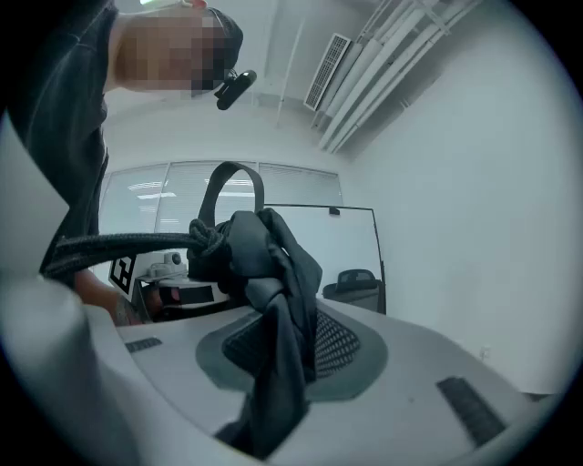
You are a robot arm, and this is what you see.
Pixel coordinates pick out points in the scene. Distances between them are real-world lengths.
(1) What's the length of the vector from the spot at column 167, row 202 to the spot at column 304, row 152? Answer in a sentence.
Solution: The real-world distance between the spot at column 167, row 202 and the spot at column 304, row 152 is approximately 6.0 ft.
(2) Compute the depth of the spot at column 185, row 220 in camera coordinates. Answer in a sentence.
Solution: The estimated depth of the spot at column 185, row 220 from the camera is 4.0 ft.
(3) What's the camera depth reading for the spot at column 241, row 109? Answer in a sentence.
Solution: Along the camera's viewing axis, the spot at column 241, row 109 is 5.3 ft out.
